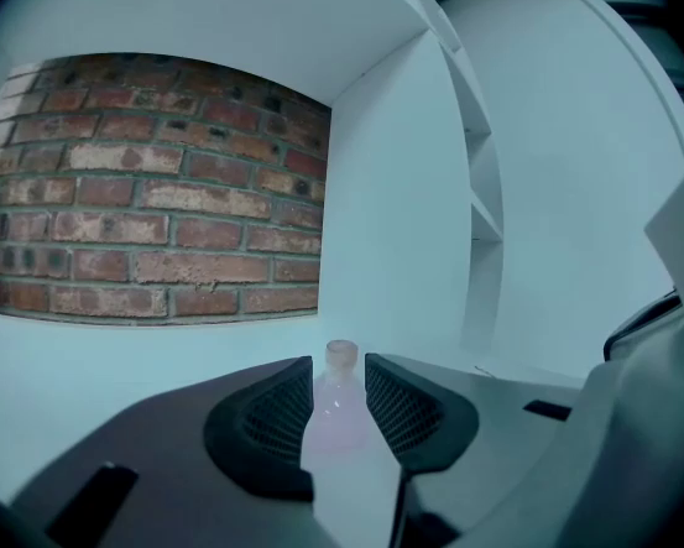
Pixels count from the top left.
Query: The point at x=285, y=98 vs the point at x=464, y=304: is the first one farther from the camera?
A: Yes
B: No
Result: A
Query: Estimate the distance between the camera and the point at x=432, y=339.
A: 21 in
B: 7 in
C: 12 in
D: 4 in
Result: B
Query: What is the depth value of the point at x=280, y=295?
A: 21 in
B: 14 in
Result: B
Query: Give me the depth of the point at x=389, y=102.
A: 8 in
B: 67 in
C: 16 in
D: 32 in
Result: A
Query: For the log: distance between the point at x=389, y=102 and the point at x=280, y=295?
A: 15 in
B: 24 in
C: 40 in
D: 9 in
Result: A
